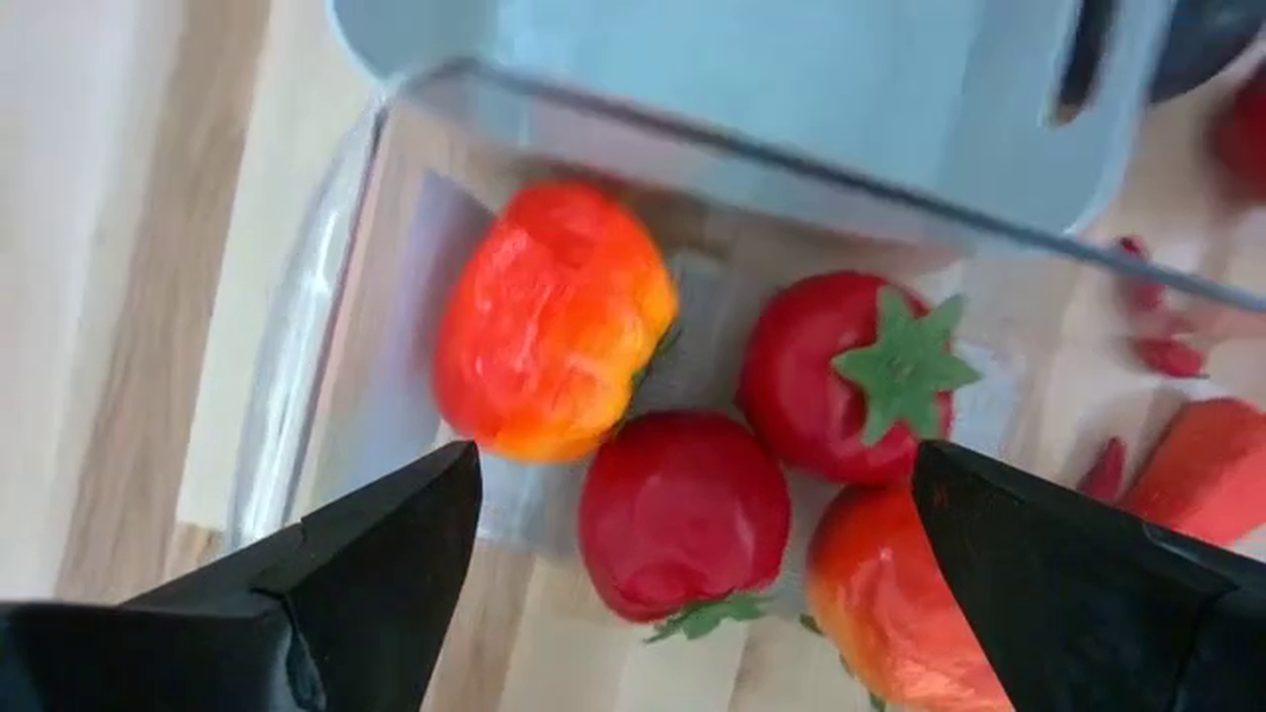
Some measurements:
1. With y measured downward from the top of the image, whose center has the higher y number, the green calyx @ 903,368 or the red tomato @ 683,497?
the red tomato
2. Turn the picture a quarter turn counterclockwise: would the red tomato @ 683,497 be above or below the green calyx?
below
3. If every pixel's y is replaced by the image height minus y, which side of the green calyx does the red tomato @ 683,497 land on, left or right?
left
